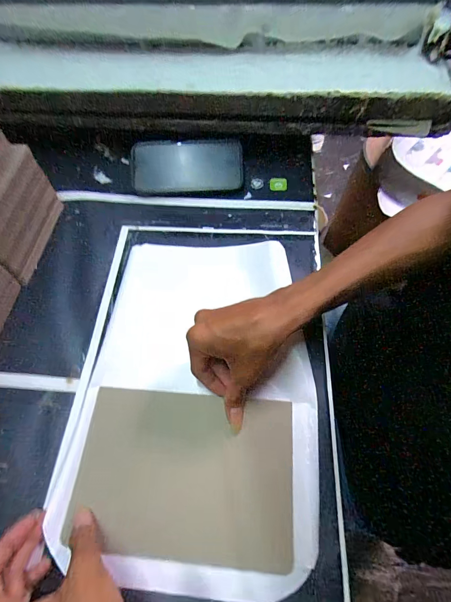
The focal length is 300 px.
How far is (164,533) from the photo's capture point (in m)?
0.279

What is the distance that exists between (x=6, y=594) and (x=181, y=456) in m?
0.157

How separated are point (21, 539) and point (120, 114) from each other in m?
0.517

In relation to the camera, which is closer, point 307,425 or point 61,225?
point 307,425

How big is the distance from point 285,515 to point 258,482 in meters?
0.036

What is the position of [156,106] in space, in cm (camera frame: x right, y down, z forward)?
(-9.8, -27.4, 42.9)

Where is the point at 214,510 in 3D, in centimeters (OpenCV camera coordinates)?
(-1.1, 19.9, 28.8)

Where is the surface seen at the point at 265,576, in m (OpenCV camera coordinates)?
(0.035, 0.239, 0.264)

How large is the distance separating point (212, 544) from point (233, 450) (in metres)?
0.079

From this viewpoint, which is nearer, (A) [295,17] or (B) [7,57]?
(A) [295,17]

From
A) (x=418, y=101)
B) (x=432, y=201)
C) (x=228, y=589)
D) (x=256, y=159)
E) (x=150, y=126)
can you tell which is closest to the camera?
(x=228, y=589)

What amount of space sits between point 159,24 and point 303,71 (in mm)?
232

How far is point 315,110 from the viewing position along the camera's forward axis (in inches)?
16.63

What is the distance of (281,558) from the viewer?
26.9cm

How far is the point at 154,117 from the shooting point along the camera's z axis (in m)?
0.451

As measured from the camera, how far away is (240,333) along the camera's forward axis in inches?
10.74

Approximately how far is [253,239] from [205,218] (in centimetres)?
7.9

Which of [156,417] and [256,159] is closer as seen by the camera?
[156,417]

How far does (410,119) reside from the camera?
418mm

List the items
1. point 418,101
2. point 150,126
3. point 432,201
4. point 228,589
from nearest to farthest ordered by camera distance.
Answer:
point 228,589
point 432,201
point 418,101
point 150,126

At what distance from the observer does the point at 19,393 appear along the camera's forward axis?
0.345m

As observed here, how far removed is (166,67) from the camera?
495 millimetres

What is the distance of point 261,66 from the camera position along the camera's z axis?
18.75 inches
